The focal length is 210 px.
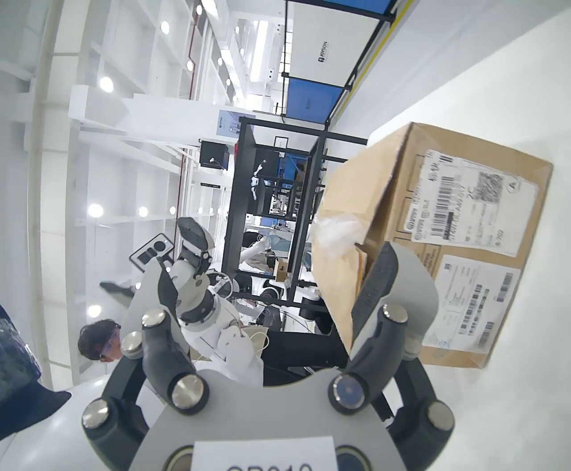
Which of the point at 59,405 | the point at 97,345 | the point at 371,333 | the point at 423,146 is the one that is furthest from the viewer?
the point at 97,345

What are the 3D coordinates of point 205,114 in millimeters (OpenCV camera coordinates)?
(-1173, -1917, 3419)

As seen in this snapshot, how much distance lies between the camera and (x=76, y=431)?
0.301m

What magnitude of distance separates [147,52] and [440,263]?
5265 mm

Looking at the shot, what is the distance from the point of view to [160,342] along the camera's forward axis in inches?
2.71

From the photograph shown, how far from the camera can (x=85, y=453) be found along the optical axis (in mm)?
278

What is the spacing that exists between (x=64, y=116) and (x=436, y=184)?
4.269m

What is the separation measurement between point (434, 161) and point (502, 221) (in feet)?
0.317

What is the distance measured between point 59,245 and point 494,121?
4.508 meters

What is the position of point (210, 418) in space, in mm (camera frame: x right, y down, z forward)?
(-17, 46, 53)

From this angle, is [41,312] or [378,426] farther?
[41,312]

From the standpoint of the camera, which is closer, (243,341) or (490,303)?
(490,303)

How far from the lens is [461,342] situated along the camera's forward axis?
224 millimetres

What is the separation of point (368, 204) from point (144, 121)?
421.4 cm

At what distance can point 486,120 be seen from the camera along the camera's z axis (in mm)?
269

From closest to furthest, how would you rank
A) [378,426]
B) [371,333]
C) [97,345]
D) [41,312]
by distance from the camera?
[378,426] < [371,333] < [97,345] < [41,312]

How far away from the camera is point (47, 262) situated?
306.5 cm

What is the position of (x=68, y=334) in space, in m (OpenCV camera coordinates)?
(-3.239, 1.544, 3.173)

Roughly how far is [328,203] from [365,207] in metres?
0.193

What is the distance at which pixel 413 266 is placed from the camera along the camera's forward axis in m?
0.081

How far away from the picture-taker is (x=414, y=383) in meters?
0.069

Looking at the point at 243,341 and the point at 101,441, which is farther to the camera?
the point at 243,341

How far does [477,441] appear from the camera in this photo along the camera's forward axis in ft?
0.688
